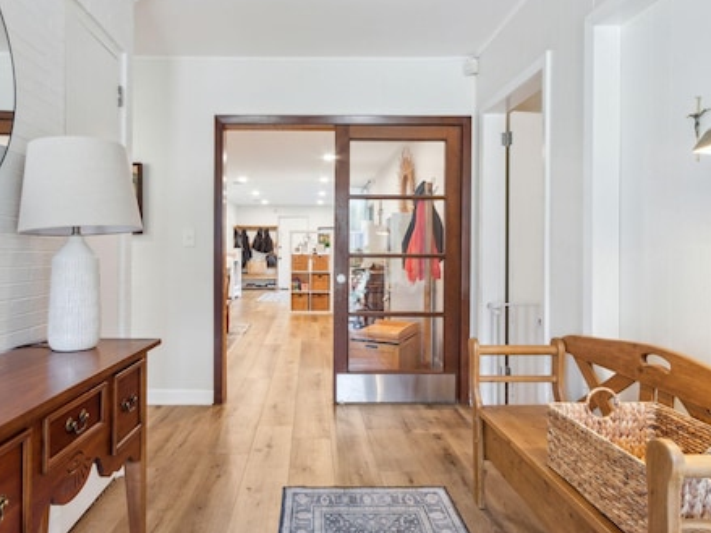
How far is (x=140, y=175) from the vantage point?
3.23m

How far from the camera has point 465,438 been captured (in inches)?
114

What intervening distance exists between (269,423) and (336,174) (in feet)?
5.83

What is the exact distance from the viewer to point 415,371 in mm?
3530

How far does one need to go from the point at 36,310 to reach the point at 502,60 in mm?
2828

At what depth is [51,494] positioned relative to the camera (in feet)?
3.27

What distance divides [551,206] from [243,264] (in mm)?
10633

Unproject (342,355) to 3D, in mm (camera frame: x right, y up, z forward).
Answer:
(-110, -646, 3483)

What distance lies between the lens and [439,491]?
225 centimetres

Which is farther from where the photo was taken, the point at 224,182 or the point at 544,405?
the point at 224,182

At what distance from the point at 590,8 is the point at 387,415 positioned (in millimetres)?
2526

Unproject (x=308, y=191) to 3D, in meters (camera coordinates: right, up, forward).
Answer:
(-0.96, 1.47, 9.27)

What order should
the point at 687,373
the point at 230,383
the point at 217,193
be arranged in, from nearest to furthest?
the point at 687,373 → the point at 217,193 → the point at 230,383

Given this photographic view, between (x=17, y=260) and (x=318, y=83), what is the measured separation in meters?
2.43

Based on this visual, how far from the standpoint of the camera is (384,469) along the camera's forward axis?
2459 mm

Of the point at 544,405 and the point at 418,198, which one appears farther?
the point at 418,198

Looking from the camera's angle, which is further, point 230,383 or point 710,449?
point 230,383

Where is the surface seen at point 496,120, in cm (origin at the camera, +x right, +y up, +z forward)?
(94, 99, 332)

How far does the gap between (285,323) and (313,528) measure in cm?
549

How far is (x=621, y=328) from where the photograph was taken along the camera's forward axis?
6.62 ft

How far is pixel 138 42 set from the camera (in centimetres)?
302

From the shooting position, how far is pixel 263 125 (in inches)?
132

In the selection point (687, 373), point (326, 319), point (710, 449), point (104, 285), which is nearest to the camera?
point (710, 449)
